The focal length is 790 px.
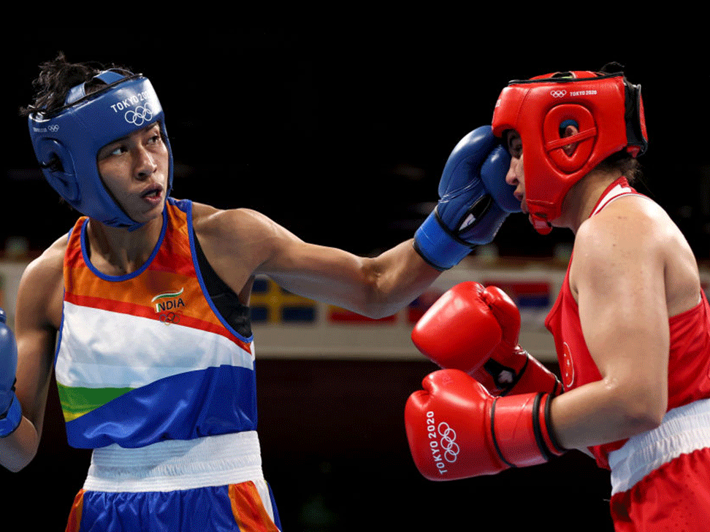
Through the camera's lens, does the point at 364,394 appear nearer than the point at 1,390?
No

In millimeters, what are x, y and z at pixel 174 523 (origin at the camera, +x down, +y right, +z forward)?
(641, -449, 1944)

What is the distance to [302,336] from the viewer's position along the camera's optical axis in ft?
18.1

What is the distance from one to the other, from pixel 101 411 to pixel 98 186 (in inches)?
23.7

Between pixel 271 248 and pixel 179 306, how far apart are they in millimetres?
320

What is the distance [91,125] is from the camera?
207 cm

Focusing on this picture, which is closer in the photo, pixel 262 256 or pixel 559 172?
pixel 559 172

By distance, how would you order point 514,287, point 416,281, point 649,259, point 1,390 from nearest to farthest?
point 649,259, point 1,390, point 416,281, point 514,287

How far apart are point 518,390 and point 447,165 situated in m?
0.72

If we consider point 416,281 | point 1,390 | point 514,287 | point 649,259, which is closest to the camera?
point 649,259

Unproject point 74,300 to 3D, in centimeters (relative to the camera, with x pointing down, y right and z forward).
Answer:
(10, -78, 217)

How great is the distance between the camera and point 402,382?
603 cm

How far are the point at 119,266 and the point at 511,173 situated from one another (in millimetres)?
1111

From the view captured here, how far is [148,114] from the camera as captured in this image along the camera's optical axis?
84.4 inches

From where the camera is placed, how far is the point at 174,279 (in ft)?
7.02

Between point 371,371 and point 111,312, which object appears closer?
point 111,312

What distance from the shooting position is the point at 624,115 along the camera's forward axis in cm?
186

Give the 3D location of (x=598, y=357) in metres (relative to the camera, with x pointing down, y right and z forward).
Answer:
(0.18, 0.48, 1.56)

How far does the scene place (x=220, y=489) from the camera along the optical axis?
78.6 inches

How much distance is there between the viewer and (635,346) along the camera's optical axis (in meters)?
1.50

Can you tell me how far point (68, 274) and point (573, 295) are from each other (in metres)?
1.38

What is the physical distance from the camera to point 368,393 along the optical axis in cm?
608

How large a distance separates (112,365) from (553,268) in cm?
398
